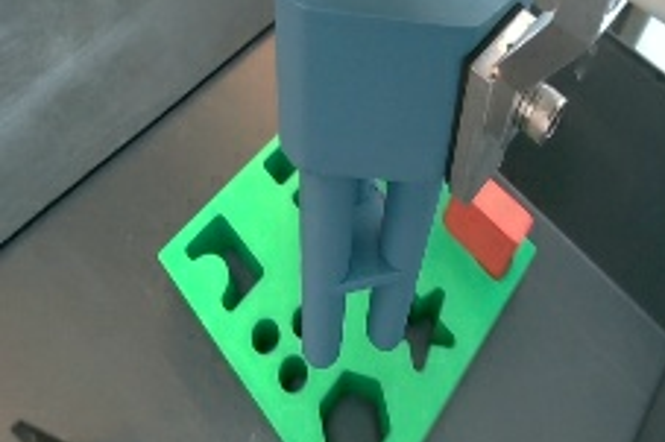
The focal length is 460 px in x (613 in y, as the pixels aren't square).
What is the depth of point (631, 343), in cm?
41.9
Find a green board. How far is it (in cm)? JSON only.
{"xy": [253, 311], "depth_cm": 36.1}
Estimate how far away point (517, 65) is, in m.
0.106
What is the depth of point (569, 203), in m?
0.449
